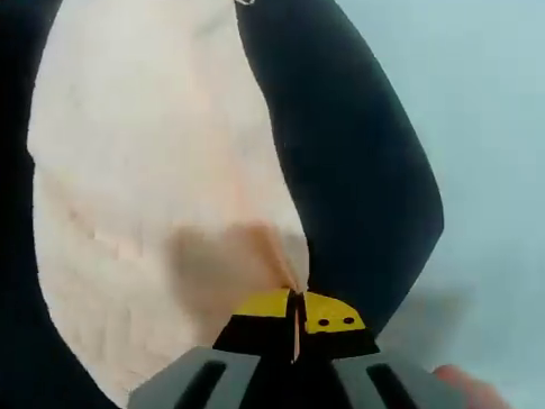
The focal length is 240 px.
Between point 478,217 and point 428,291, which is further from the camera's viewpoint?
point 428,291

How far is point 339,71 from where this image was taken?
11.24 inches

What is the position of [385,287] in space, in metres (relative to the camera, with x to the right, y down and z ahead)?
(0.121, 0.093, 0.228)

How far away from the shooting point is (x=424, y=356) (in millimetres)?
516

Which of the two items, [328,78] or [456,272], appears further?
[456,272]

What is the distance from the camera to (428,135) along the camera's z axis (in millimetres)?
376

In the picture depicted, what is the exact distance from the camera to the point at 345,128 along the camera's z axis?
9.96 inches

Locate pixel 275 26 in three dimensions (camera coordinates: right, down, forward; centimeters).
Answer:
(-0.3, -22.2, 23.7)

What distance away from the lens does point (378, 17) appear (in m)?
0.352

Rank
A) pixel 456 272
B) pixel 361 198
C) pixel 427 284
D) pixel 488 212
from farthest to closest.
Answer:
pixel 427 284, pixel 456 272, pixel 488 212, pixel 361 198

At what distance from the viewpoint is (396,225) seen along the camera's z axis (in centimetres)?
26.3

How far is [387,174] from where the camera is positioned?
0.280m

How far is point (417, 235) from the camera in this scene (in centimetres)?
29.0

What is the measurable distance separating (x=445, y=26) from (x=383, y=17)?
0.460ft

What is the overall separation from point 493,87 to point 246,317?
48.0 centimetres

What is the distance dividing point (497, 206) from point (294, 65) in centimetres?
43.3

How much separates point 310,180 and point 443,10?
438 mm

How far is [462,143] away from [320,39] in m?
0.315

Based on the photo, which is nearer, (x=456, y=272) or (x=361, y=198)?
(x=361, y=198)

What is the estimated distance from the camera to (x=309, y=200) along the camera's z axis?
0.649ft

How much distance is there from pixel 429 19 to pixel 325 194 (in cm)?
42.4

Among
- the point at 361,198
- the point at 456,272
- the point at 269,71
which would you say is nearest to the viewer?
the point at 269,71

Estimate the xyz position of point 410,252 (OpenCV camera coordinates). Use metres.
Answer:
(0.179, 0.067, 0.270)
